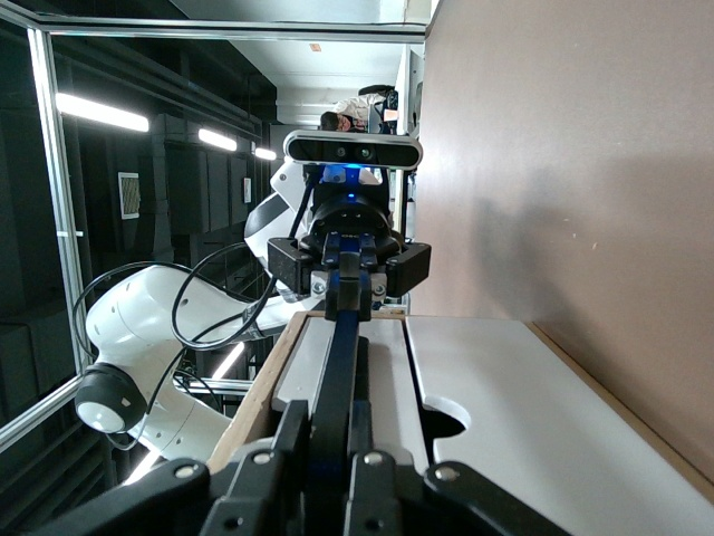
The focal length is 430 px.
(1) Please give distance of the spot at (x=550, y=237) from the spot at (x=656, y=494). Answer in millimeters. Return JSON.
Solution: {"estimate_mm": 216}
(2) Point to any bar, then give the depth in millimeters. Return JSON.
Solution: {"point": [341, 359], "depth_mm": 193}
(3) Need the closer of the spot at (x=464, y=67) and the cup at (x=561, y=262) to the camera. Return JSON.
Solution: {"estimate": null}
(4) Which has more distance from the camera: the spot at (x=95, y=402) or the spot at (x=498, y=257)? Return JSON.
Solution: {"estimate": "spot at (x=95, y=402)"}
